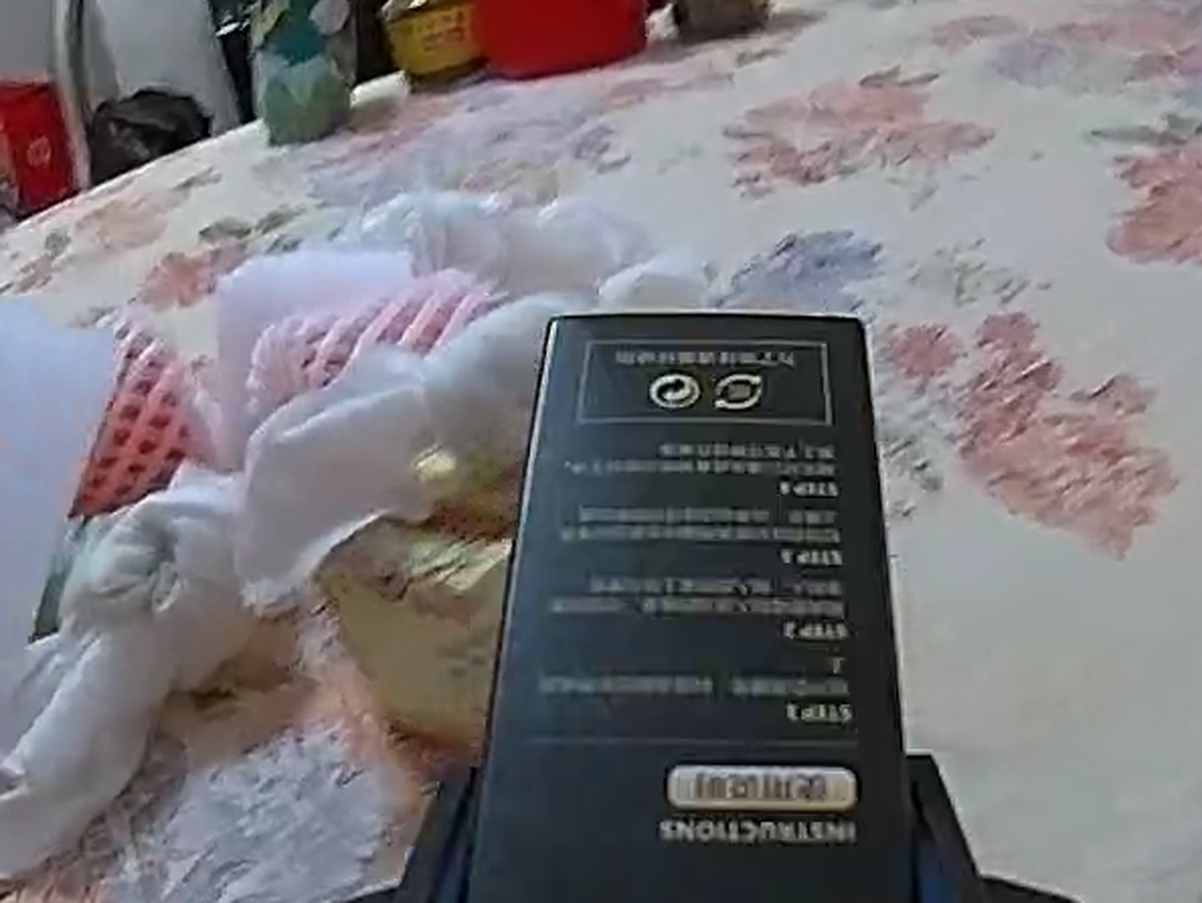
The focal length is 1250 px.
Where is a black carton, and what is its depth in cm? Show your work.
Location: (699, 622)
Edges: (491, 704), (901, 720)
Apparent span = sqrt((901 - 491)^2 + (720 - 704)^2) = 410 px
True span: about 3.7 cm
Distance = focal length * true span / apparent span = 1250 * 3.7 / 410 = 11.3 cm
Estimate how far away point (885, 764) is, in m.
0.107
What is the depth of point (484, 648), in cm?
25.0
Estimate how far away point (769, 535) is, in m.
0.124
